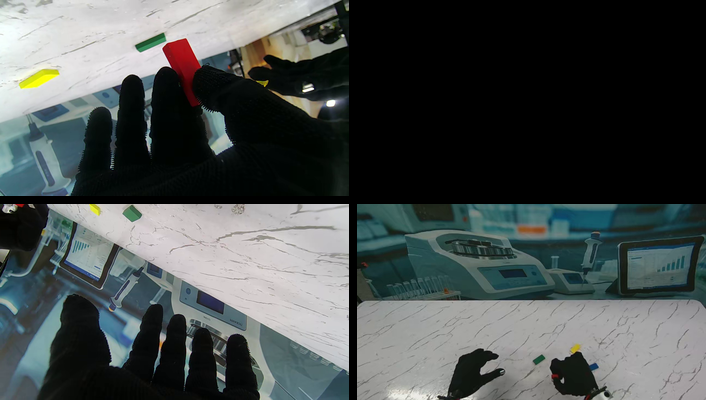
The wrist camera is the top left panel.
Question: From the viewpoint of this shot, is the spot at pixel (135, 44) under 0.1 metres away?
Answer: No

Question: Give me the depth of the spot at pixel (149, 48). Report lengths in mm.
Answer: I'd estimate 218 millimetres.

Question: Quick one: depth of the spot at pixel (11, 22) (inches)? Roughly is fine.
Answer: 3 inches or so.

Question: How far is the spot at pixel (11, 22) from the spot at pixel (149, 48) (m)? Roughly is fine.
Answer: Best guess: 0.15 metres.

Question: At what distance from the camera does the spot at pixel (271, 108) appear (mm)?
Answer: Close to 61 millimetres.

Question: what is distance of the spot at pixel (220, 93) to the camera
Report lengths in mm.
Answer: I'd say 77 millimetres.

